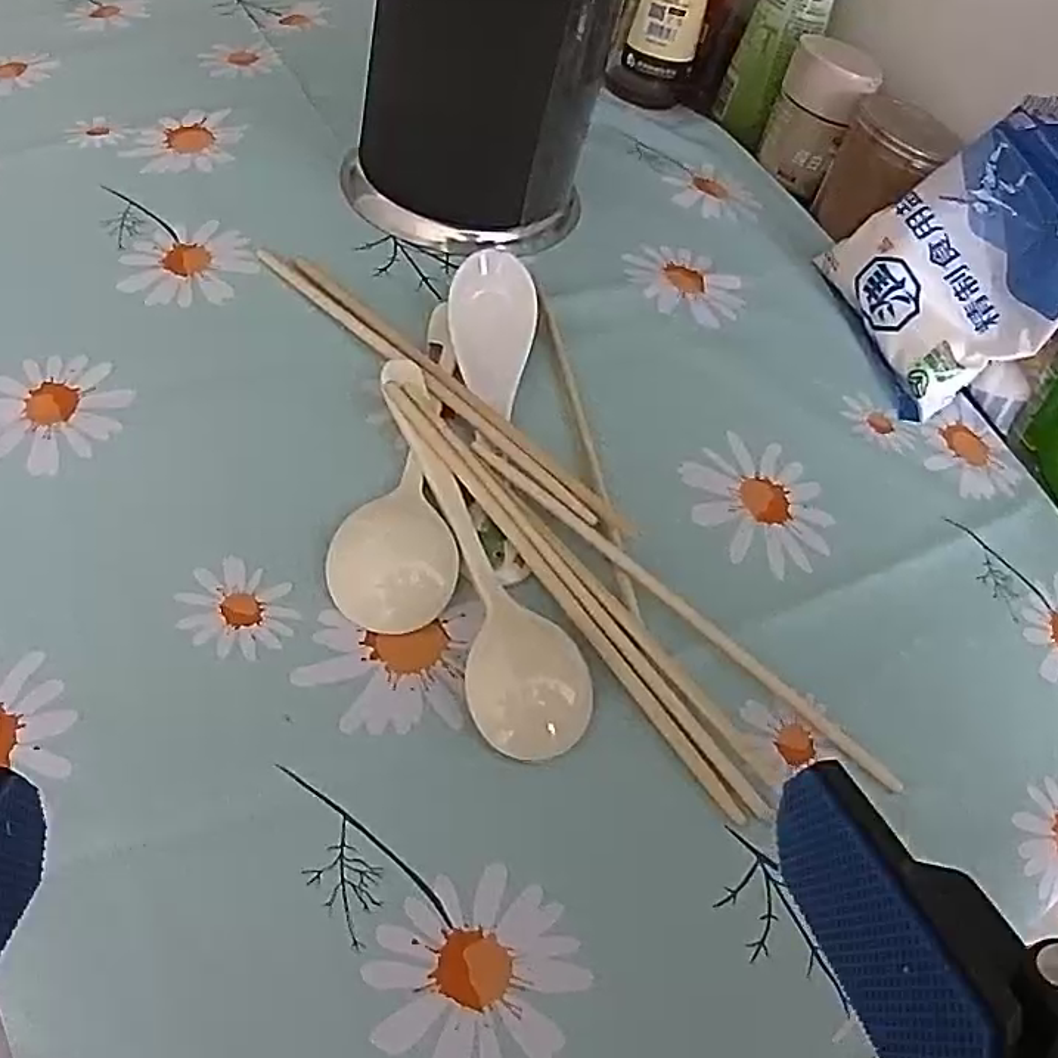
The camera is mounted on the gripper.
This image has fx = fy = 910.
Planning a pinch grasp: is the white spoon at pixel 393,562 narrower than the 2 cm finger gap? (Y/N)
N.
